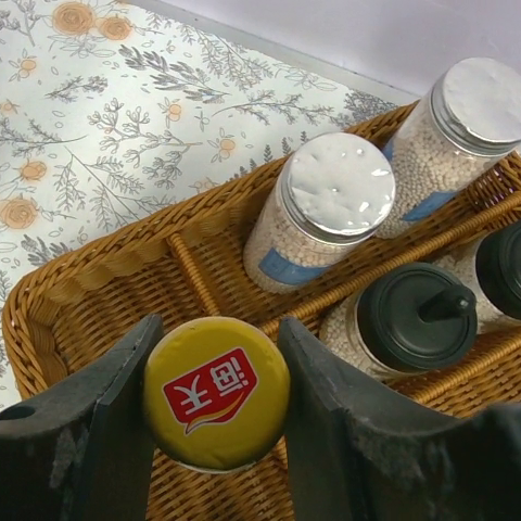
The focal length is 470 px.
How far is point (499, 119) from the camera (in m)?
0.254
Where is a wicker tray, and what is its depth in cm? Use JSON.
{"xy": [162, 268], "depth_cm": 36.8}
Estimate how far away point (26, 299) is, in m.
0.298
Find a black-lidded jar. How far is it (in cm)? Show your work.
Position in the image: (398, 330)
Endpoints: (374, 281), (431, 369)
Apparent size = √((431 - 374)² + (369 - 281)²) = 105 px
Physical size ≈ 5.7 cm
Distance from the camera = focal length × physical size / apparent size = 470 × 5.7 / 105 = 25.5 cm
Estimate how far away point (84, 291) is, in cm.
34.8
